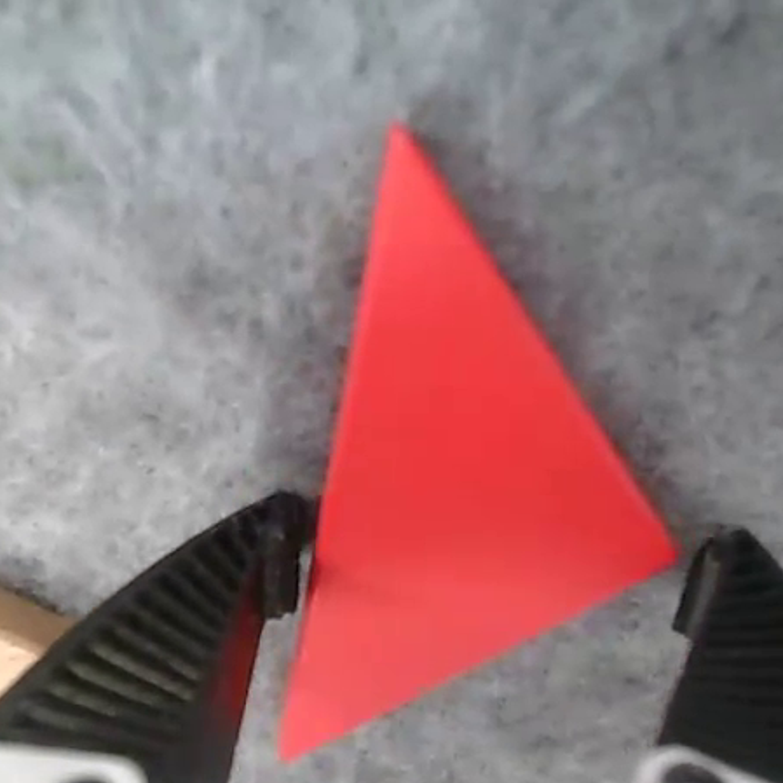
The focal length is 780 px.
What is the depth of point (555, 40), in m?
0.09
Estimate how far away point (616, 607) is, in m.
0.12
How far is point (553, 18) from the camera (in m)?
0.09
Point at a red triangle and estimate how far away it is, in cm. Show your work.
Position in the image: (485, 515)
Opposite edges: (335, 441), (640, 496)
Size in the image = sqrt((640 - 335)^2 + (496 - 441)^2) = 310 px
True size: about 4.1 cm
Depth = focal length * true size / size in the image = 780 * 4.1 / 310 = 10.3 cm
